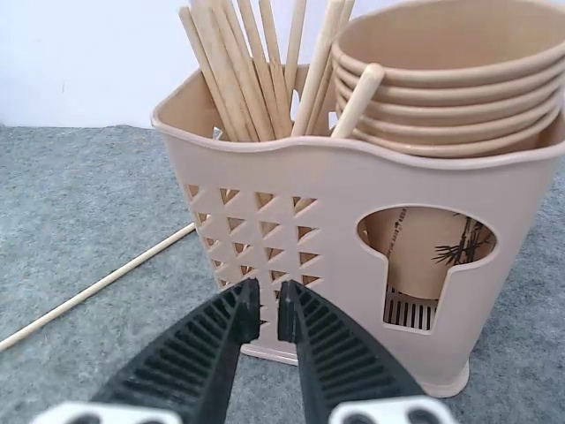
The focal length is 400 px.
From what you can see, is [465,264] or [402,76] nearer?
[402,76]

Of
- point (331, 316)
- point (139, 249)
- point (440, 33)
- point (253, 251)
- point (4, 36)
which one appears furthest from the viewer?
point (4, 36)

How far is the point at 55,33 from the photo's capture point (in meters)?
0.445

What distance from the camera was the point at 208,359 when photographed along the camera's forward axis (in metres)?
0.090

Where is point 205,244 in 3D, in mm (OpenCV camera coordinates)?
(-43, 16, 197)

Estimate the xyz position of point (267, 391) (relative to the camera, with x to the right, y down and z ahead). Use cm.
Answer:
(-1.4, 10.4, 23.1)

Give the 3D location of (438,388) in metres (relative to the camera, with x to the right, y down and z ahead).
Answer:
(0.083, 0.099, 0.225)

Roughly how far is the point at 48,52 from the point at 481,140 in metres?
0.510

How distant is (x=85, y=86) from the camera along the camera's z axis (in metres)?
0.485

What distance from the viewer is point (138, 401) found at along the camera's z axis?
7.7 centimetres

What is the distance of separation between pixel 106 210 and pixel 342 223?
294mm

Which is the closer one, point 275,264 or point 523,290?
point 275,264

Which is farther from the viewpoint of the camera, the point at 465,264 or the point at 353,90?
the point at 465,264

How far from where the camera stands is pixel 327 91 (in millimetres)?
181

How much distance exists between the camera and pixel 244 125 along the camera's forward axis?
0.650 feet

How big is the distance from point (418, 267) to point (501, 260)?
0.033 m

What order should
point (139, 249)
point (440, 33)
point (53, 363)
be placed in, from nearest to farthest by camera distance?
point (440, 33), point (53, 363), point (139, 249)

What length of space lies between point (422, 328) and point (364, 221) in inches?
2.71

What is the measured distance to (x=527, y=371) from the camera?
0.228 m

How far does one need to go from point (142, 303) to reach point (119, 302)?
0.059ft

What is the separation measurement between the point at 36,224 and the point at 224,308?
1.112 ft

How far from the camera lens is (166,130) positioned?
15.3 cm

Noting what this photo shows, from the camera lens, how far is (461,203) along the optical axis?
0.133m
